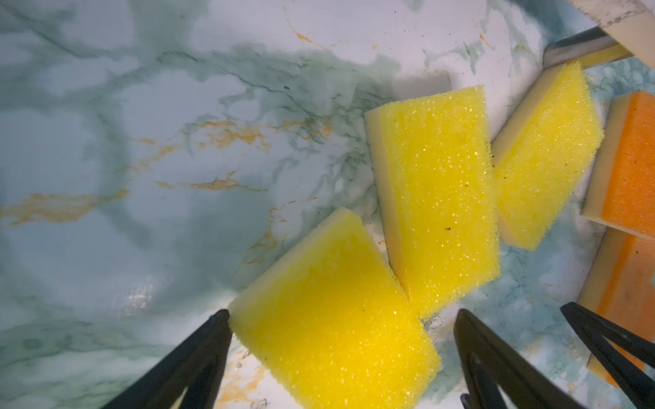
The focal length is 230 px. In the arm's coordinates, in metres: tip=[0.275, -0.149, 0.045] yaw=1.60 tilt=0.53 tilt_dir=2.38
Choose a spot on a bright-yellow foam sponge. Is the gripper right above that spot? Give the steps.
Bright-yellow foam sponge: at (324, 318)
Where the gripper would land: (328, 302)
Offset right in the image: about -0.002 m
Offset up in the image: about -0.007 m
Image right, in the arm's axes = (cos(yaw), sin(yaw)) = (cos(1.60), sin(1.60)) = (-0.029, 1.000)
Image up, in the arm's axes = (-sin(yaw), cos(yaw)) = (-1.000, -0.029)
Move = offset right * image right + offset up * image up = -0.002 * (-0.029, 1.000) + (-0.007) * (-1.000, -0.029) = (0.007, -0.002) m
New position = tip + move = (0.275, -0.149) + (0.007, -0.002) = (0.282, -0.151) m
Length of the move = sqrt(0.007^2 + (-0.002)^2) = 0.007 m
Lined up (within 0.02 m)? 0.007 < 0.02, so yes
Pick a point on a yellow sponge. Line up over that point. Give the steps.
Yellow sponge: at (547, 142)
Where the gripper would land: (328, 302)
Offset right in the image: about 0.160 m
Offset up in the image: about 0.072 m
Image right, in the arm's axes = (cos(yaw), sin(yaw)) = (cos(1.60), sin(1.60)) = (-0.029, 1.000)
Image up, in the arm's axes = (-sin(yaw), cos(yaw)) = (-1.000, -0.029)
Move = offset right * image right + offset up * image up = 0.160 * (-0.029, 1.000) + 0.072 * (-1.000, -0.029) = (-0.077, 0.158) m
New position = tip + move = (0.275, -0.149) + (-0.077, 0.158) = (0.198, 0.009) m
Length of the move = sqrt((-0.077)^2 + 0.158^2) = 0.176 m
Lined up to begin with (within 0.02 m)? 0.176 >= 0.02, so no
